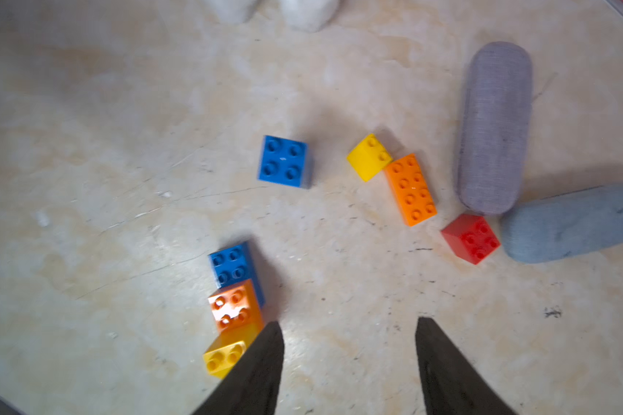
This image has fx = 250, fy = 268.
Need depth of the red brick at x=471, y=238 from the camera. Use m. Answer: In this image, the depth of the red brick at x=471, y=238 is roughly 0.235 metres.
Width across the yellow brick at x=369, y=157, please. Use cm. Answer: In reality, the yellow brick at x=369, y=157 is 3.5 centimetres wide.
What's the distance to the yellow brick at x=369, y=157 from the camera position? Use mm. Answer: From the viewpoint of this photo, the yellow brick at x=369, y=157 is 236 millimetres away.
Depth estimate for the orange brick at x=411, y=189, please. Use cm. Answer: Measured from the camera, the orange brick at x=411, y=189 is 25.0 centimetres away.
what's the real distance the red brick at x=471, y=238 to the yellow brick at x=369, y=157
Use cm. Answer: The distance from the red brick at x=471, y=238 to the yellow brick at x=369, y=157 is 12.2 centimetres.
